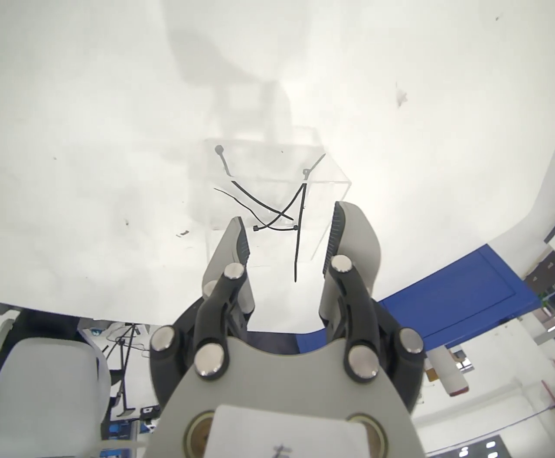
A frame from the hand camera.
[INFO] less depth (the spot at (x=142, y=28) vs the counter @ (x=86, y=129)): The spot at (x=142, y=28)
[INFO] the spot at (x=346, y=294) vs the spot at (x=299, y=67) closest: The spot at (x=346, y=294)
[INFO] camera-to-spot at (x=145, y=125) distance: 11.3 cm
[INFO] the spot at (x=181, y=220) camera range: 17.0 cm
[INFO] the spot at (x=371, y=322) depth: 6.7 cm
[INFO] est. distance the spot at (x=346, y=294) to the counter @ (x=86, y=129): 15.5 cm
[INFO] the spot at (x=122, y=271) depth from viewpoint: 19.7 cm
[INFO] Distance (the spot at (x=142, y=28), the spot at (x=145, y=125)): 4.6 cm
